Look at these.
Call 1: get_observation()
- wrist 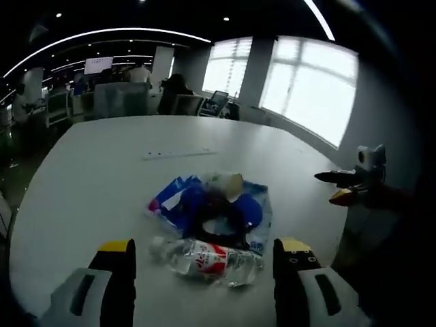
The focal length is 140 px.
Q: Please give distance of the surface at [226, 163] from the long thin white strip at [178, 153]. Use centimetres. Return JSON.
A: {"estimate_cm": 17.7}
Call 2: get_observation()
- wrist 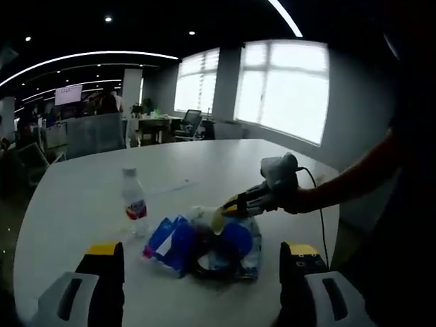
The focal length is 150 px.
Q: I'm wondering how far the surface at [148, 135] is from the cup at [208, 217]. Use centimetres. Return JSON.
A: {"estimate_cm": 316.5}
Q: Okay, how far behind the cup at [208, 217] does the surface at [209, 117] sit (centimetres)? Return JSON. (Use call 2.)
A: {"estimate_cm": 287.7}
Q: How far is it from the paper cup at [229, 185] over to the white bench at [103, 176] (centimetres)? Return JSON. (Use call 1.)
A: {"estimate_cm": 36.7}
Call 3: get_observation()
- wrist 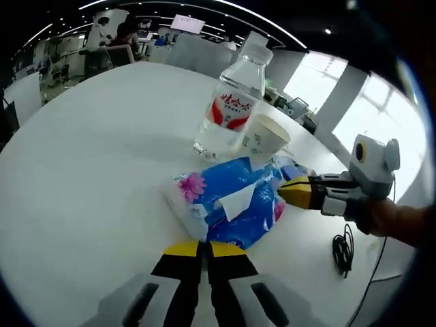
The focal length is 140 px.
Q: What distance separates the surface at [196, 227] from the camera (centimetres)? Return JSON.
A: {"estimate_cm": 11.7}
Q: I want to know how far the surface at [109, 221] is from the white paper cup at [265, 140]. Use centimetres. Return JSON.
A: {"estimate_cm": 24.0}
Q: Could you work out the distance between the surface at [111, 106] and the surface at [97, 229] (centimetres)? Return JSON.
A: {"estimate_cm": 25.9}
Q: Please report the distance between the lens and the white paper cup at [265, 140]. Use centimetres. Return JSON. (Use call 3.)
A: {"estimate_cm": 21.2}
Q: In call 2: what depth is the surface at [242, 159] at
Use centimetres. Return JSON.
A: {"estimate_cm": 88.7}
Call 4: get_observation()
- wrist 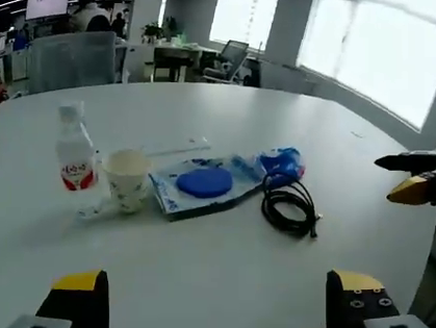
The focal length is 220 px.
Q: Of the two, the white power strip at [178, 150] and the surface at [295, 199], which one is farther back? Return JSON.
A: {"estimate": "white power strip at [178, 150]"}
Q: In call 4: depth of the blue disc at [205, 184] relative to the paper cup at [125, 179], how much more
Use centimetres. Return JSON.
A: {"estimate_cm": 8.4}
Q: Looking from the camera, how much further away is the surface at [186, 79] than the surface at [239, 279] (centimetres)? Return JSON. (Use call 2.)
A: {"estimate_cm": 339.5}
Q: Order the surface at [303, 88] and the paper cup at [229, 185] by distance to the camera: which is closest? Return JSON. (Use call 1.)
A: {"estimate": "paper cup at [229, 185]"}
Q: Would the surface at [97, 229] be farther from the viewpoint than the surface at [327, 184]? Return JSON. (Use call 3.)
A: {"estimate": false}
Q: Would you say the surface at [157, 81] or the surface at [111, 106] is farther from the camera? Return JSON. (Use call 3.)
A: {"estimate": "surface at [157, 81]"}
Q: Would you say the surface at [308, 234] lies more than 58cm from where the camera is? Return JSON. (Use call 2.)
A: {"estimate": false}
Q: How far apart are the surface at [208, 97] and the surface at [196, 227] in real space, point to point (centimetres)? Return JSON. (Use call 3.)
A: {"estimate_cm": 38.4}
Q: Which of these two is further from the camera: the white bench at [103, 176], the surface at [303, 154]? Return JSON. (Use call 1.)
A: {"estimate": "surface at [303, 154]"}
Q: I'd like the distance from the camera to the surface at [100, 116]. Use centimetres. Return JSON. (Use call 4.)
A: {"estimate_cm": 58.8}
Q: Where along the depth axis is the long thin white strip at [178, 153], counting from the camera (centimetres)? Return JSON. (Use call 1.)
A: {"estimate_cm": 50.7}
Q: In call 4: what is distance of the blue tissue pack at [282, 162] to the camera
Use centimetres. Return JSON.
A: {"estimate_cm": 46.8}
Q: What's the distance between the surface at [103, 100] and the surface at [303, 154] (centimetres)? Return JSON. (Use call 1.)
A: {"estimate_cm": 152.7}
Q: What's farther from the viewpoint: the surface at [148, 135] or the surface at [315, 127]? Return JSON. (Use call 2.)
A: {"estimate": "surface at [148, 135]"}
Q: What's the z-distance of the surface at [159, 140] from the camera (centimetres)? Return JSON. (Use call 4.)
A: {"estimate_cm": 51.5}
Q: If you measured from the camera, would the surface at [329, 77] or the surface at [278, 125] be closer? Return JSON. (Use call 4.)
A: {"estimate": "surface at [278, 125]"}
